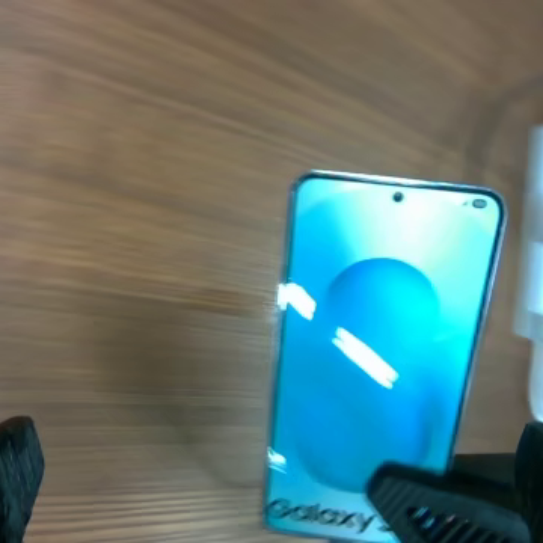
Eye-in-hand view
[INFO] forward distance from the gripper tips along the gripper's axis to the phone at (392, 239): 8 cm
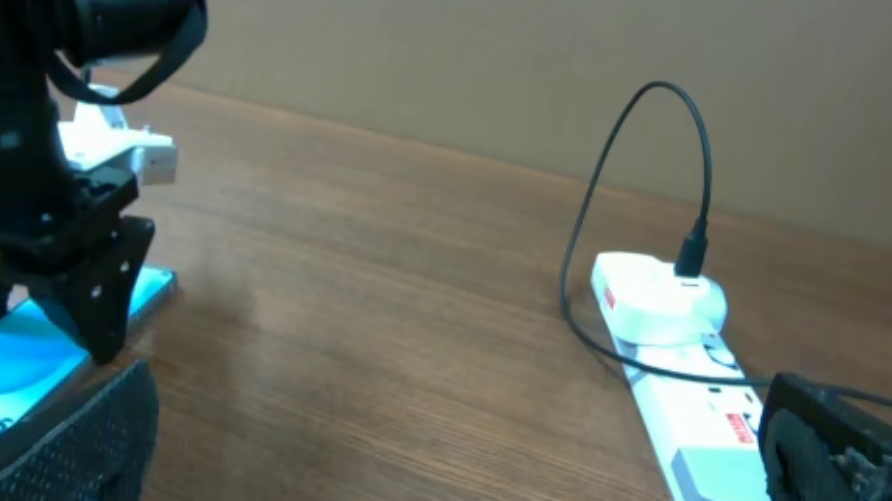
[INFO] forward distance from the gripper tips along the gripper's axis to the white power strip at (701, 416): 17 cm
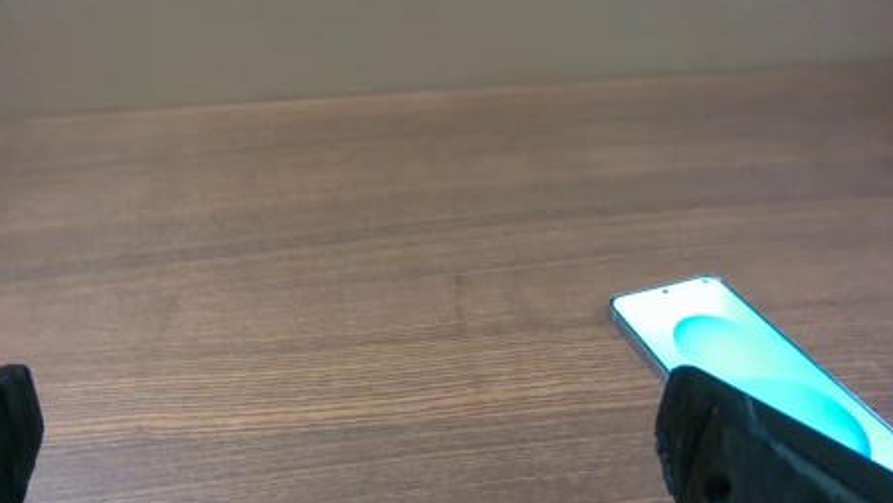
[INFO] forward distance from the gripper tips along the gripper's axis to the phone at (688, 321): 19 cm
